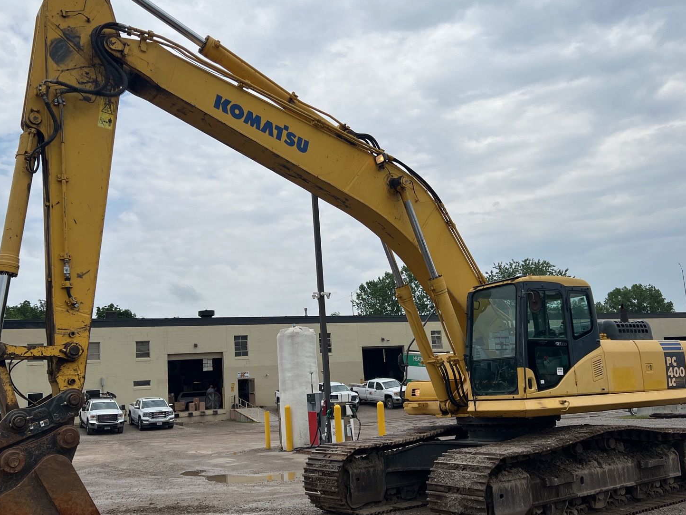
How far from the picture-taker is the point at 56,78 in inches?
266

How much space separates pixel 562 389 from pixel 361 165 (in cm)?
382

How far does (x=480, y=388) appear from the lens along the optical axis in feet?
28.5

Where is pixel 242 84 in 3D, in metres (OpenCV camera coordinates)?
(-1.19, -2.04, 7.90)

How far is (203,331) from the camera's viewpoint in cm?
4112

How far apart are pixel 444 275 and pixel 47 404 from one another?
539 cm

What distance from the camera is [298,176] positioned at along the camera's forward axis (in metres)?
8.43

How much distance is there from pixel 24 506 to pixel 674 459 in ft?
29.0

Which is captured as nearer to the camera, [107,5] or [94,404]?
[107,5]

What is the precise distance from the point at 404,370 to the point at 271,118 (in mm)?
5343

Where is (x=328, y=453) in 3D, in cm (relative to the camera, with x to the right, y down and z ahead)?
(-21, 278, 941)

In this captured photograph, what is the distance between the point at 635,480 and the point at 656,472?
637 millimetres

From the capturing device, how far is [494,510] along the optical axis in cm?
723

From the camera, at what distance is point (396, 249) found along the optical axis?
9.26m

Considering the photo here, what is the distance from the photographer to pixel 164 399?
3333cm

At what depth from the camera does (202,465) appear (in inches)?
649

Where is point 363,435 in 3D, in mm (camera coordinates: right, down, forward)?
(699, 6037, 22622)

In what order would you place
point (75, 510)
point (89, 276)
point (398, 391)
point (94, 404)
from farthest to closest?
point (398, 391), point (94, 404), point (89, 276), point (75, 510)

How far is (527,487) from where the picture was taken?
25.2 feet

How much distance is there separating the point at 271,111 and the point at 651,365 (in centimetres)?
641

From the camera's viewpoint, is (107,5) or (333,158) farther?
(333,158)

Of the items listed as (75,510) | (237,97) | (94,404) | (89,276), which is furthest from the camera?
(94,404)

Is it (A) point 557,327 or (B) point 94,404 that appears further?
(B) point 94,404
